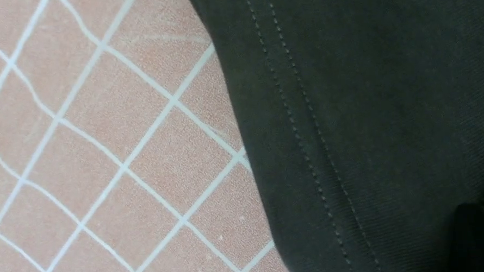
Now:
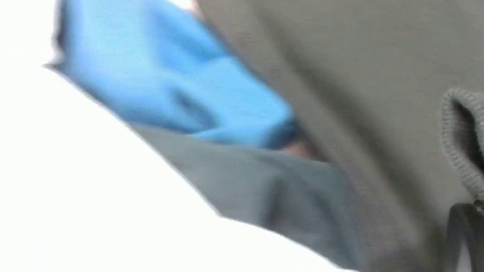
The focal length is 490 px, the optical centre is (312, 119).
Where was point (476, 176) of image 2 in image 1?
moved
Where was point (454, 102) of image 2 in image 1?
moved
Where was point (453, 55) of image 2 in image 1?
out of view
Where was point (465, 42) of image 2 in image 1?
out of view
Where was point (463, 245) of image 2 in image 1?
on the gripper
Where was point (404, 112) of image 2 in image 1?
out of view
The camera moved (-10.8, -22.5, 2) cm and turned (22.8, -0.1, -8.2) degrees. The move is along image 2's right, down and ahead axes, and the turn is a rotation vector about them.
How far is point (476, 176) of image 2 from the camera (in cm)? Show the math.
Match in image 1: it moved, so can't triangulate
Depth by eye: about 12.0 cm
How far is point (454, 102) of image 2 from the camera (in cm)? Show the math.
Match in image 1: it moved, so can't triangulate
Depth by eye: about 12.7 cm
